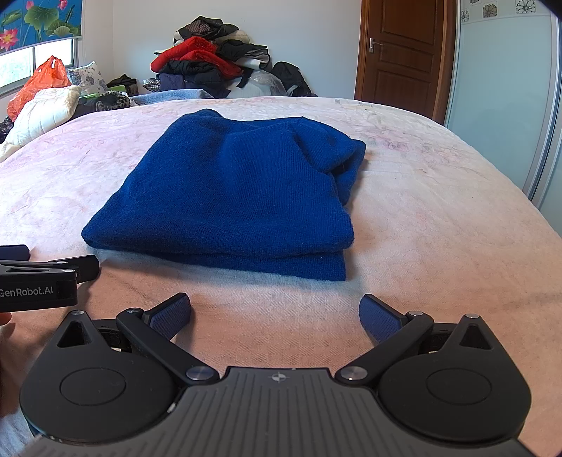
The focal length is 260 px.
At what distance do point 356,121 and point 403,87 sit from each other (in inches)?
80.18

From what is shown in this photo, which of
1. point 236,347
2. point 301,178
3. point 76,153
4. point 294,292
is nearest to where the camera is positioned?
point 236,347

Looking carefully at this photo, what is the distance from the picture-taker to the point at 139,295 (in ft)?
0.461

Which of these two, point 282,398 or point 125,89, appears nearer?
point 282,398

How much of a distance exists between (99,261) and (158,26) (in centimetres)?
288.6

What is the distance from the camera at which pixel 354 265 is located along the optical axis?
16.4cm

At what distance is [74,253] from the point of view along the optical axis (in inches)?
6.45

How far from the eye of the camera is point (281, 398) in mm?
48

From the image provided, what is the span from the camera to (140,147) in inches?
13.88

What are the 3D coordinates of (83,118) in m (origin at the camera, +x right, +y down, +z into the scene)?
(-0.625, -0.371, 0.603)

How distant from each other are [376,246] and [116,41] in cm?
332.2

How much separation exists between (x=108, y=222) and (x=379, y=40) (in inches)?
97.04

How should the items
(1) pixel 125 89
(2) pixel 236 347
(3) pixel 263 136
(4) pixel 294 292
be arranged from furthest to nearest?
(1) pixel 125 89, (3) pixel 263 136, (4) pixel 294 292, (2) pixel 236 347

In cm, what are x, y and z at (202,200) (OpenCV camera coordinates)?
(-5.2, -2.3, 17.2)

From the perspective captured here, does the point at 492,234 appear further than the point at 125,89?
No

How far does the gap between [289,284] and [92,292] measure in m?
0.130

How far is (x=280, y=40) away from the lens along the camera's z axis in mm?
1847

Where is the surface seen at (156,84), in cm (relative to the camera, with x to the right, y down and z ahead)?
(-86.4, -106.1, 147.9)

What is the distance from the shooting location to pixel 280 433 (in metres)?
0.038

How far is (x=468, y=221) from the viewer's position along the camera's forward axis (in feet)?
0.679

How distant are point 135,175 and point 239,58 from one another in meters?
1.897

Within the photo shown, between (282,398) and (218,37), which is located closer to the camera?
(282,398)

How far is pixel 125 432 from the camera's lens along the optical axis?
1.26 inches
